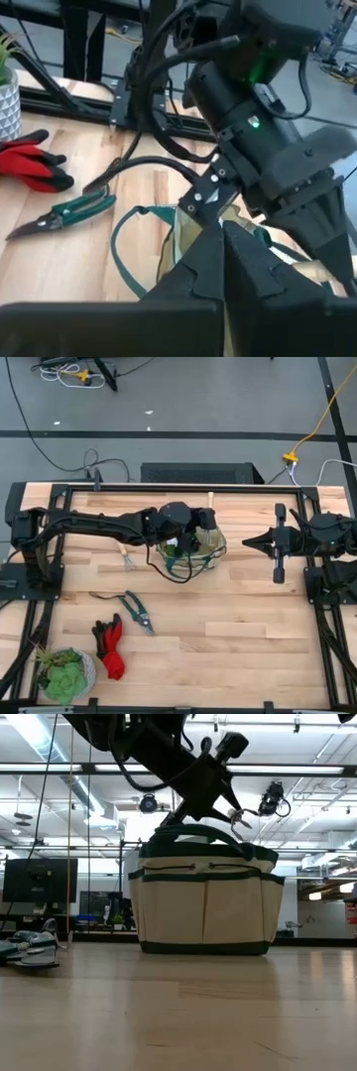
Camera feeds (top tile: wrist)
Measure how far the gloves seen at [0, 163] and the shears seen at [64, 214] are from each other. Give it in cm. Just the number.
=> 13.1
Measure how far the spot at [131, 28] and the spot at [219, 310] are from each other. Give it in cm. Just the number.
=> 425.4
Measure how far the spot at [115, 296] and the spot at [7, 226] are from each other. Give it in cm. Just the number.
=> 19.2
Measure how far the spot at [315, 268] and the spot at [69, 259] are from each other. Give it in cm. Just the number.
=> 33.5
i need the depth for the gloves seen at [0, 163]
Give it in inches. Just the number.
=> 19.9
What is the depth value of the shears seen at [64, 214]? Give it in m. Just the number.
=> 0.491
